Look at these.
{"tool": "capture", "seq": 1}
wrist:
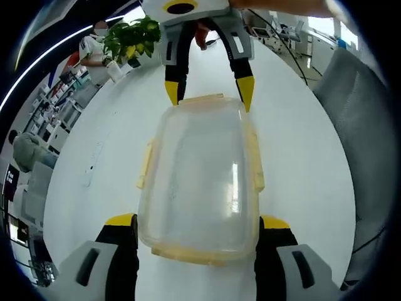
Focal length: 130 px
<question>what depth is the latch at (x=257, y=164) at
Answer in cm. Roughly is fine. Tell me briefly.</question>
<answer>The latch at (x=257, y=164) is at a depth of 11 cm.</answer>
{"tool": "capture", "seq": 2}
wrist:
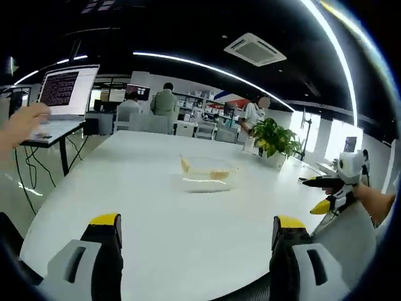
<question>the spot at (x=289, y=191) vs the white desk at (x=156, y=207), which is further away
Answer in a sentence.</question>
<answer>Measured from the camera, the farther of the spot at (x=289, y=191) and the white desk at (x=156, y=207) is the spot at (x=289, y=191).</answer>
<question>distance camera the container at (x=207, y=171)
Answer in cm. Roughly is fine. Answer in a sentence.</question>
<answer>From the viewpoint of this photo, the container at (x=207, y=171) is 37 cm away.</answer>
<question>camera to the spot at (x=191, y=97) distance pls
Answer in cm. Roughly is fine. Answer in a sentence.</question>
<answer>The estimated depth of the spot at (x=191, y=97) from the camera is 556 cm.</answer>
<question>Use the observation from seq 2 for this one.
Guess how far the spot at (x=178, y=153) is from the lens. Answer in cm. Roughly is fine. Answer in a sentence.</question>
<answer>The distance from the camera to the spot at (x=178, y=153) is 72 cm.</answer>
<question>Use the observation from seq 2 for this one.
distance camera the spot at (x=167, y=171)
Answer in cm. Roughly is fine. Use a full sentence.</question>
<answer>The distance from the camera to the spot at (x=167, y=171) comes out to 47 cm.</answer>
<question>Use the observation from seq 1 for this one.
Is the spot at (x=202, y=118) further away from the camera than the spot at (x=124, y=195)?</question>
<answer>No.</answer>
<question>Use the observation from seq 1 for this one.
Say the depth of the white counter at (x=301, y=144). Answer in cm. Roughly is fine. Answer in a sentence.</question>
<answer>The white counter at (x=301, y=144) has a depth from the camera of 17 cm.</answer>
